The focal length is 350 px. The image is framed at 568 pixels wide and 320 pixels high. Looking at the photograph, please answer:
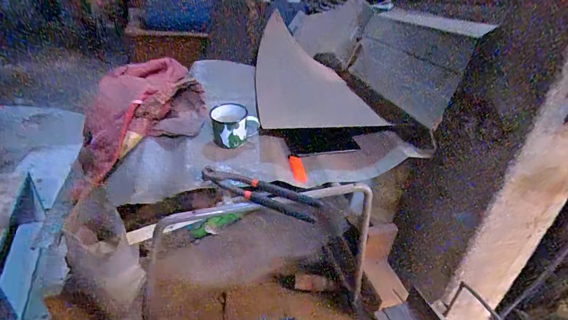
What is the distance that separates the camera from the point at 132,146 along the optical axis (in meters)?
0.813

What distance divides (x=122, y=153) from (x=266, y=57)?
1.363ft

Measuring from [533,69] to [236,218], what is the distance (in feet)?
2.563

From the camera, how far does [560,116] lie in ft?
1.984

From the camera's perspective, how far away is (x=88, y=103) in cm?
75.9

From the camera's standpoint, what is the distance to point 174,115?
78.6 centimetres

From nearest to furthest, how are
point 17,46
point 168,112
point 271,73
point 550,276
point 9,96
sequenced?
point 17,46 < point 9,96 < point 168,112 < point 271,73 < point 550,276

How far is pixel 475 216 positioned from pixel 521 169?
143 millimetres

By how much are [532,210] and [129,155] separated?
36.41 inches

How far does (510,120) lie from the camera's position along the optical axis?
0.662 meters

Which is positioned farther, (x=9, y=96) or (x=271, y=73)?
(x=271, y=73)

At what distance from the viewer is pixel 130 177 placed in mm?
831

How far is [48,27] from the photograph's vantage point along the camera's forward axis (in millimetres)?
511

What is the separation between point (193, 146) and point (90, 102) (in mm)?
237

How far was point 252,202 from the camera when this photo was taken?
0.630 meters

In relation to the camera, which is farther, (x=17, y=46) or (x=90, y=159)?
(x=90, y=159)

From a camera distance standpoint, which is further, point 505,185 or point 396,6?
point 505,185

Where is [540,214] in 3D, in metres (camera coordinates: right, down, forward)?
(0.577, 0.123, 0.781)

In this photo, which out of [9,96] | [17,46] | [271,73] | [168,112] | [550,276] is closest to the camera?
[17,46]

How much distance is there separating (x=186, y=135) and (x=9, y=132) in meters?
0.345

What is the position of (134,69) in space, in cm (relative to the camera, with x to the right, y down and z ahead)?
(-41.5, -25.1, 96.2)

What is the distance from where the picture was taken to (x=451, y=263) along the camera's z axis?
813 millimetres

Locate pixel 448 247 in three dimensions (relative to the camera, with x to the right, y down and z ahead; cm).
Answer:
(38.5, 20.5, 81.0)
